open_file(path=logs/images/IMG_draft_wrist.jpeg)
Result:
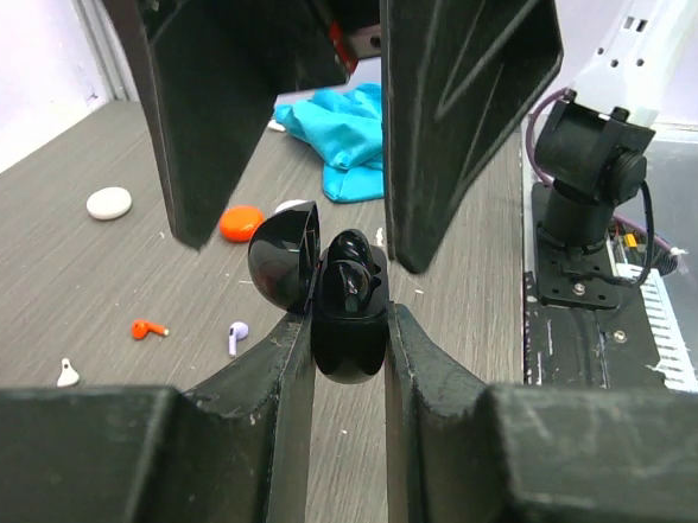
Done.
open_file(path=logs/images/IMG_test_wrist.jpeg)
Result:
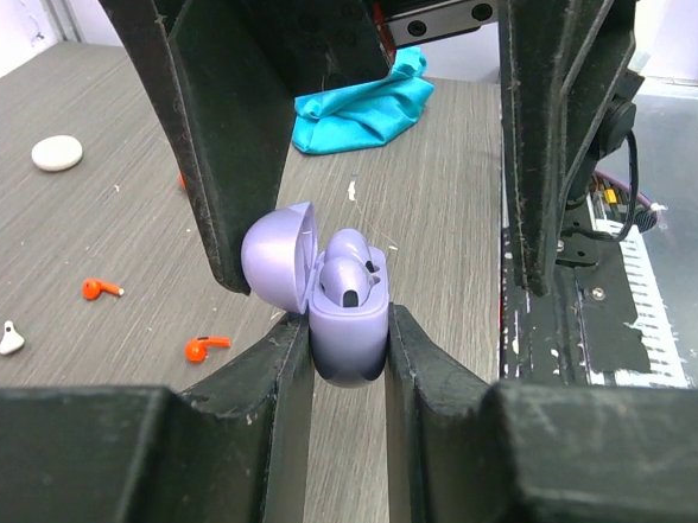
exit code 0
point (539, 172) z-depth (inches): 3.5
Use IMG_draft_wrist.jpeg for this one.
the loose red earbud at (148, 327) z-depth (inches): 16.6
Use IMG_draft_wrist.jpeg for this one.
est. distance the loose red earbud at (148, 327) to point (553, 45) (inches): 15.6
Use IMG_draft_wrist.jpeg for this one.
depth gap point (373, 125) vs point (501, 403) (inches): 21.8
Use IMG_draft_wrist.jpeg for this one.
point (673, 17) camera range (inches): 13.2
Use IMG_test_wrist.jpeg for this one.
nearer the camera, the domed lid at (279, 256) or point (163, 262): domed lid at (279, 256)
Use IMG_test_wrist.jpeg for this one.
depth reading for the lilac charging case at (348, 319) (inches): 4.3
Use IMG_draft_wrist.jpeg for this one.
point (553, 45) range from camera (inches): 5.1
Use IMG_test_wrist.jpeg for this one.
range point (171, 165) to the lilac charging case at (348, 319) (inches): 18.4
